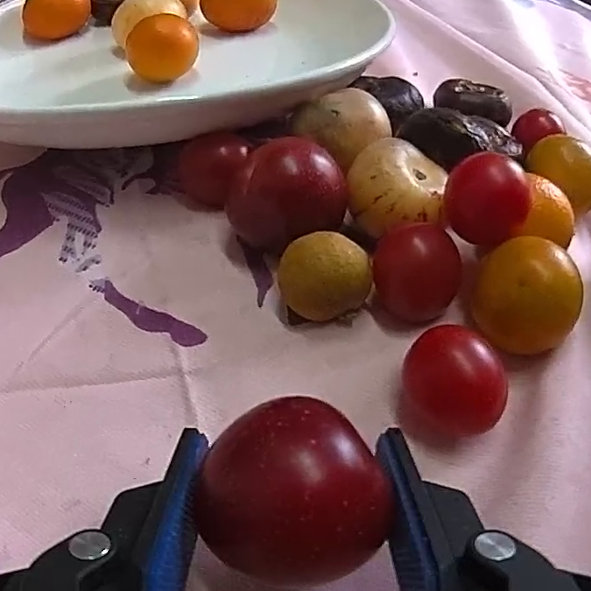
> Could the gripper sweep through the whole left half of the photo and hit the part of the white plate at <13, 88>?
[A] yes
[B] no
[A] yes
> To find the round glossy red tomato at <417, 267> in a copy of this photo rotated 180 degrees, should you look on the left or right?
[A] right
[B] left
[B] left
